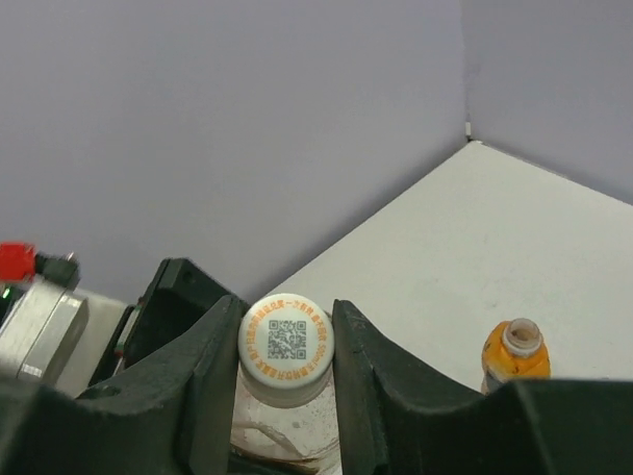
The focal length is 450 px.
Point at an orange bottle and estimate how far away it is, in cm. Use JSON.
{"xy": [514, 363], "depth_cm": 41.0}
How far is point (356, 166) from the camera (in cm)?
79.1
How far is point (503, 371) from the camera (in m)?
0.418
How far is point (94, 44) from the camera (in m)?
0.478
